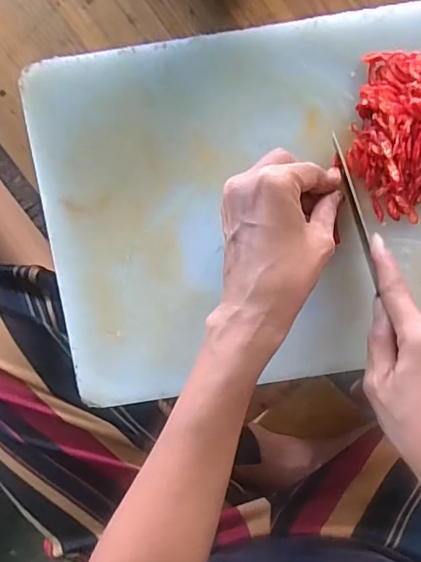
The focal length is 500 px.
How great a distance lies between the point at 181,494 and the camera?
0.294 m

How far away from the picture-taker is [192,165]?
0.394 meters

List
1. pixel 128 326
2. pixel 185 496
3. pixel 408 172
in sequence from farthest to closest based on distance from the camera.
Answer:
1. pixel 128 326
2. pixel 408 172
3. pixel 185 496

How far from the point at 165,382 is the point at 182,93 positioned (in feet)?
0.676

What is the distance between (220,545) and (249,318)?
0.229 metres

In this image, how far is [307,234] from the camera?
0.317 meters

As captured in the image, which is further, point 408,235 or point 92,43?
point 92,43

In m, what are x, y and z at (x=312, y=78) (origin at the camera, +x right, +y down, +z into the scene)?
(0.075, -0.139, 0.386)

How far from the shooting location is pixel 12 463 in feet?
1.416

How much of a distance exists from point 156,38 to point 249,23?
6.8cm

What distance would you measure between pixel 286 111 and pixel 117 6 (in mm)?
142

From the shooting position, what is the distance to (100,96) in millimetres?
404

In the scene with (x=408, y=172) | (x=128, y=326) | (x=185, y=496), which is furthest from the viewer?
(x=128, y=326)

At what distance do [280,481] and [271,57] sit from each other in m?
0.351

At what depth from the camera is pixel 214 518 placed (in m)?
0.311

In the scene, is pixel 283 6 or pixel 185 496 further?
pixel 283 6

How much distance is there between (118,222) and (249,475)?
0.834 ft

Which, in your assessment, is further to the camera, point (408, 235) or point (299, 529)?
point (299, 529)

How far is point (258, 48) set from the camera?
0.390 m

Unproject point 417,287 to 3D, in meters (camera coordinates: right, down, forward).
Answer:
(0.154, 0.005, 0.360)

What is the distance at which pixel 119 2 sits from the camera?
1.387 ft

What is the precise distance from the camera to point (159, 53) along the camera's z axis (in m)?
0.403

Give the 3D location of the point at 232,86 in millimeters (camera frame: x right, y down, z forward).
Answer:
(20, -131, 391)
